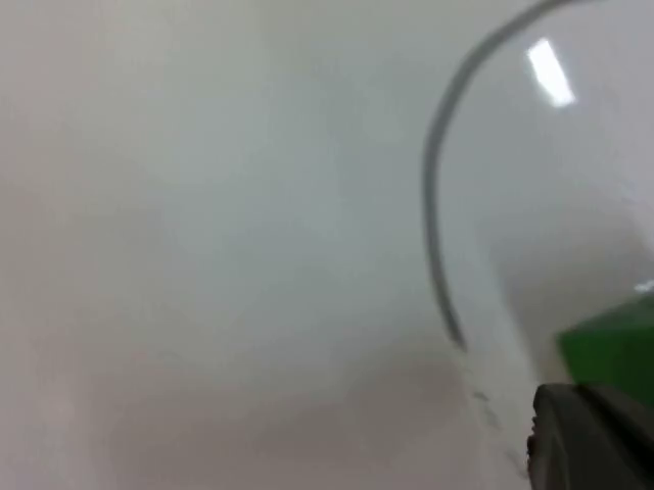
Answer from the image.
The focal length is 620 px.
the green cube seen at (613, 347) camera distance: 0.148 meters.
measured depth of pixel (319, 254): 0.152 meters.
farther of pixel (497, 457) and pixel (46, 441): Pixel (497, 457).
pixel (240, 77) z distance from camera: 0.154 meters.
